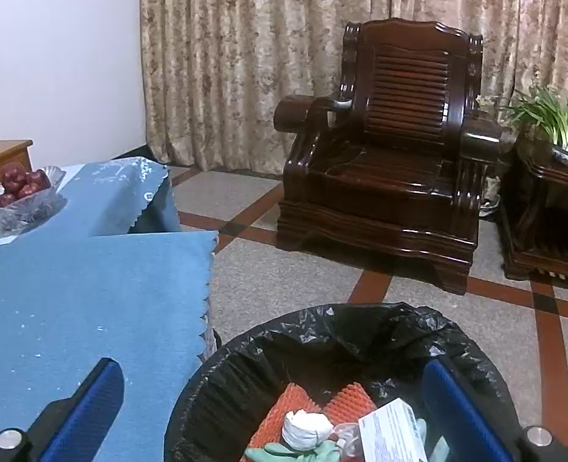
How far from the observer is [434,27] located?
152.6cm

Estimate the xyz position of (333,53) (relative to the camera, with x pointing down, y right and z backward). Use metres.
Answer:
(-0.998, 0.279, -1.920)

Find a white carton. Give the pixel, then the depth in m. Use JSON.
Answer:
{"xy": [395, 450], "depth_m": 0.311}

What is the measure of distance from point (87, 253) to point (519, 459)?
2.315 feet

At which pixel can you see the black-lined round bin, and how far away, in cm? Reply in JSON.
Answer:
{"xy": [249, 349], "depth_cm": 40.9}

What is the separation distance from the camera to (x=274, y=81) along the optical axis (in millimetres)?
2174

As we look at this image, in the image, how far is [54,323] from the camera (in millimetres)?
467

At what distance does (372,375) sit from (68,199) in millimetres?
876

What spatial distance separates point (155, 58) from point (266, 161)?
1.144m

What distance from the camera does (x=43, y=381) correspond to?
1.217 feet

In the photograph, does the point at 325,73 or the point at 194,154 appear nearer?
the point at 325,73

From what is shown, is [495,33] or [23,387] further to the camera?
[495,33]

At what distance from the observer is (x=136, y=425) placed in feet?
1.094

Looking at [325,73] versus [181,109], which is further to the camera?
[181,109]

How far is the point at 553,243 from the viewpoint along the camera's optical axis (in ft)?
4.408

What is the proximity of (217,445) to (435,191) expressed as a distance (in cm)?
115.8

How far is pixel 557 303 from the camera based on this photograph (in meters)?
1.197

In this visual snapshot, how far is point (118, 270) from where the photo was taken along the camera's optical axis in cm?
58.2

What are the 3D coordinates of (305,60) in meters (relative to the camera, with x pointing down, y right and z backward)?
(-1.011, 0.130, -2.054)
